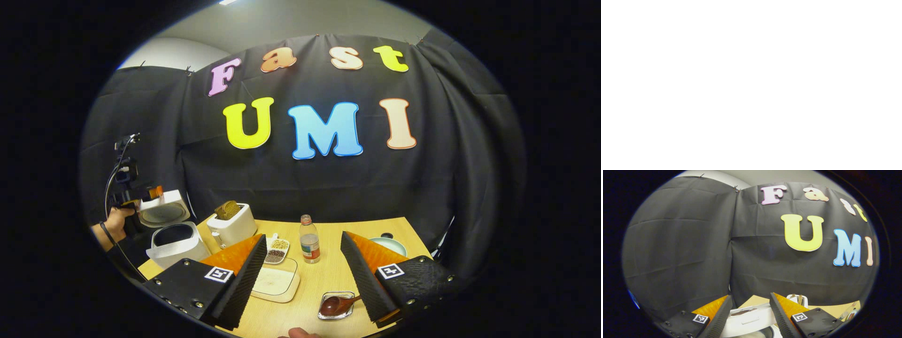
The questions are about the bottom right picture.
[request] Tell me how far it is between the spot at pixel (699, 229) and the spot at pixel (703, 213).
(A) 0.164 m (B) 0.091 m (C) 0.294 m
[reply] A
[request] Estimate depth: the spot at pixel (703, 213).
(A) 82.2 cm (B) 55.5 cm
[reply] B
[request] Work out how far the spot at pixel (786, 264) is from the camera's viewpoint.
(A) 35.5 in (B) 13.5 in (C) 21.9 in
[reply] C
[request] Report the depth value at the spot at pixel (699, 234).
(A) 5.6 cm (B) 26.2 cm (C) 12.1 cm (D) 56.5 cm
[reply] D
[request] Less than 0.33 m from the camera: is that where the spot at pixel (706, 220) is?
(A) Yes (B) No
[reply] B
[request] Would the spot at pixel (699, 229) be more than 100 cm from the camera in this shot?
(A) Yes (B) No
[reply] B
